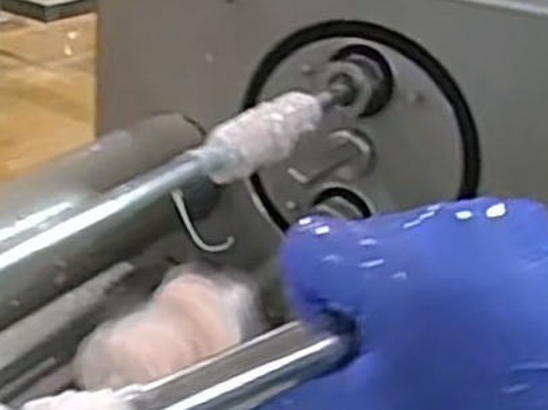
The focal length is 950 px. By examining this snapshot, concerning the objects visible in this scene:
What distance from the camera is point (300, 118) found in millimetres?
812

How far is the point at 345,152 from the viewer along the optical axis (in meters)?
0.971

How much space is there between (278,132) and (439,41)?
224 millimetres

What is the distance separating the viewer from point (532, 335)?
0.287 metres

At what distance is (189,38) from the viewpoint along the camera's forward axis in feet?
3.364

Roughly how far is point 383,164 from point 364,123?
0.046 m

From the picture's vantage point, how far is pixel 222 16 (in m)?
0.997

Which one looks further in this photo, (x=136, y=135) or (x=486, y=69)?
(x=136, y=135)

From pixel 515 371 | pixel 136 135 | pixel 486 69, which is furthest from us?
pixel 136 135

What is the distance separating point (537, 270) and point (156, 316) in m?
0.480

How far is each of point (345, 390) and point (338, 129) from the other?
2.294 feet

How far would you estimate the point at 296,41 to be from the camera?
971 millimetres

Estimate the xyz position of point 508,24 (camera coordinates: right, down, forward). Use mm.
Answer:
(207, -160, 854)

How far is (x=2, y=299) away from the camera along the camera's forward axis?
0.793 m

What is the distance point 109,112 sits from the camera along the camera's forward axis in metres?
1.114

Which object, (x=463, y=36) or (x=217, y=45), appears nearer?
(x=463, y=36)

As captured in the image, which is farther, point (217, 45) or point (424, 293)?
point (217, 45)

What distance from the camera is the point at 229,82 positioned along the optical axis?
1015 mm

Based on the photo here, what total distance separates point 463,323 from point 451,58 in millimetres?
644

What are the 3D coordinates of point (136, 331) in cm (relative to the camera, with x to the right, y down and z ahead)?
(-10.5, 9.7, 72.4)

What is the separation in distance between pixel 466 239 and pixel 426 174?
0.646 meters

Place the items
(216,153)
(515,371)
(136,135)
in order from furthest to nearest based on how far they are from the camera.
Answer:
(136,135), (216,153), (515,371)

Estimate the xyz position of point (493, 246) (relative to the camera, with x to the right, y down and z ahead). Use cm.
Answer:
(6.9, 1.3, 30.4)
